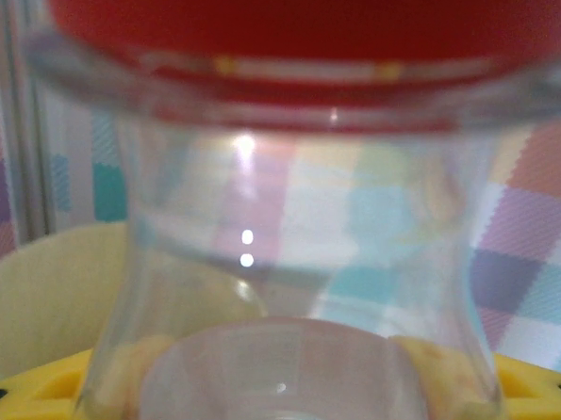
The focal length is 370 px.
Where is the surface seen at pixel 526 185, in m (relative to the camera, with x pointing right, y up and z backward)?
(0.294, 0.029, -0.440)

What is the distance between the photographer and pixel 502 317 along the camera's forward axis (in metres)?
0.517

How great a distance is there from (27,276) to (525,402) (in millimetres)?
436

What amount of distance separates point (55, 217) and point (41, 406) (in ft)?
1.799

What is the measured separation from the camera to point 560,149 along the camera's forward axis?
1.376ft

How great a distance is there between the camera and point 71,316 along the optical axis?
0.447 meters

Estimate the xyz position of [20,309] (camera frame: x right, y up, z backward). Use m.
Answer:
(-0.264, -0.101, -0.370)

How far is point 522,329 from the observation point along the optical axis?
0.519 m

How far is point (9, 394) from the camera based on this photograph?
0.066 m

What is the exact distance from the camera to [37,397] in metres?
0.076

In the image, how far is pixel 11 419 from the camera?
67 millimetres

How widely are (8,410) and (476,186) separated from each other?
1.581 feet

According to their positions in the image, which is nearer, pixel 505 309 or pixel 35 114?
pixel 35 114

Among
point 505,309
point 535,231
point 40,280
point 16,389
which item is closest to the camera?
point 16,389

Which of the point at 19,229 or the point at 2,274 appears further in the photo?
the point at 19,229

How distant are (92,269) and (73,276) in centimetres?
2.3

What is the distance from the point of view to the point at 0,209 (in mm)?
482
